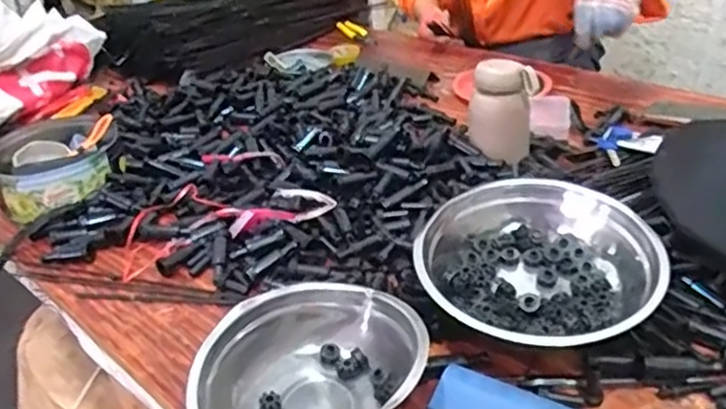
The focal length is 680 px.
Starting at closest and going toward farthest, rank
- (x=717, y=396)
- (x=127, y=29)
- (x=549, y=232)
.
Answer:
1. (x=717, y=396)
2. (x=549, y=232)
3. (x=127, y=29)

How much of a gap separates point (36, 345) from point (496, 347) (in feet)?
2.34

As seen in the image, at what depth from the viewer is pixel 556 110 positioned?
104.8 centimetres

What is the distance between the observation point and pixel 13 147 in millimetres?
1017

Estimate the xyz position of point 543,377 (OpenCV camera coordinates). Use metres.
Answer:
(0.161, 0.155, 0.618)

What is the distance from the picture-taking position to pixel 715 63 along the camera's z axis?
1.86 m

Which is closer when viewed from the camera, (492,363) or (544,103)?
(492,363)

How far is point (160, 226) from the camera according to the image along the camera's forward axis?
0.87 meters

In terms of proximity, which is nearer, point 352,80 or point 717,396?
point 717,396

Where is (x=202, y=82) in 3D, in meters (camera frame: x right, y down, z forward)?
(-0.297, -0.225, 1.238)

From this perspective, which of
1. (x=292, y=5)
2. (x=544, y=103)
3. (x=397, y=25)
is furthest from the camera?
(x=397, y=25)

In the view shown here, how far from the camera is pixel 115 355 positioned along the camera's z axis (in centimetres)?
69.5

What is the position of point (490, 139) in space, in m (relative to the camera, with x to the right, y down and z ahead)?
(0.171, -0.088, 0.919)

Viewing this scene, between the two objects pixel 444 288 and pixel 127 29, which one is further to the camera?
pixel 127 29

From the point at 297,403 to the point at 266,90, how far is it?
0.70 metres

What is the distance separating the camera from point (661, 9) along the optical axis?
3.974 ft

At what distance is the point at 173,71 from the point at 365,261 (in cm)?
69.9

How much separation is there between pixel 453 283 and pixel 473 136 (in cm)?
31.9

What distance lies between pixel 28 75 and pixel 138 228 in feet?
1.93

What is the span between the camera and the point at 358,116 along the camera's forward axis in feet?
3.41

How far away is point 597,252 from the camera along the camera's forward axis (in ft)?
2.31

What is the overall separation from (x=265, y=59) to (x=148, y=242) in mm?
580

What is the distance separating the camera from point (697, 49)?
75.09 inches
